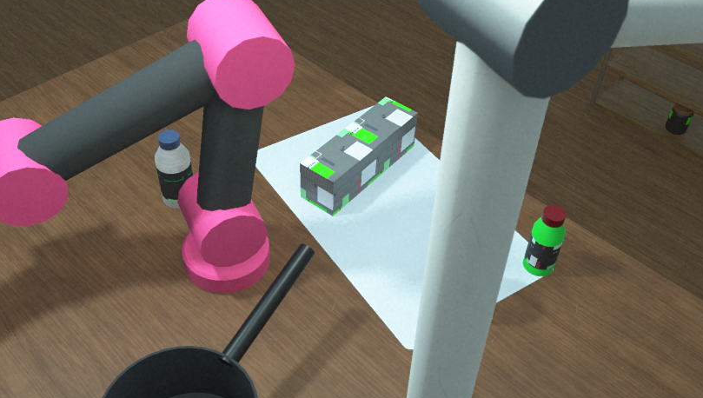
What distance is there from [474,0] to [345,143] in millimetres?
838

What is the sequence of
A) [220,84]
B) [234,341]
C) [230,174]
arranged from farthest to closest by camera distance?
[230,174] → [234,341] → [220,84]

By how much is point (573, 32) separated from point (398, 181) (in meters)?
0.887

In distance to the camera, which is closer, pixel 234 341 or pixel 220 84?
pixel 220 84

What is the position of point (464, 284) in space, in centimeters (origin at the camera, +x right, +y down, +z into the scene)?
(6.4, 4.8, 41.8)

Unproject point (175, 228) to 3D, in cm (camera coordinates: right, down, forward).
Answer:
(-25.9, 4.3, 109.5)

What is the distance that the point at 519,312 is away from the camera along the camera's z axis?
1006 mm

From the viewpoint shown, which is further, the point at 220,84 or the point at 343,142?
the point at 343,142

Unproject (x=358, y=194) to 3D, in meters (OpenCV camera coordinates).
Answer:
(0.011, -0.007, 1.158)

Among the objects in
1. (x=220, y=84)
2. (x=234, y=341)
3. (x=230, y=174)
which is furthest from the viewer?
(x=230, y=174)

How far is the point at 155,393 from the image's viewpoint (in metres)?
0.873

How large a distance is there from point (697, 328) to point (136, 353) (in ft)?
2.424

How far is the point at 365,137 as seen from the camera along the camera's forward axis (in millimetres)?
1144

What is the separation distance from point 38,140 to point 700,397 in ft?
2.819

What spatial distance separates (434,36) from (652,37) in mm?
2617

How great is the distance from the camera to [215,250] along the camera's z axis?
3.124 feet

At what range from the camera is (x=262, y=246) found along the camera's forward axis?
102.9 cm

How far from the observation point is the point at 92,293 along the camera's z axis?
3.298 ft

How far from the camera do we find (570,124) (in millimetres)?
2539

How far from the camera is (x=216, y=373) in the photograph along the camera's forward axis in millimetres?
863

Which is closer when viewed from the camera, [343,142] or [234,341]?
[234,341]

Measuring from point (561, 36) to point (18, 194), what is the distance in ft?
2.456

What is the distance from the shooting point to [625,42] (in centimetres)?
34.6
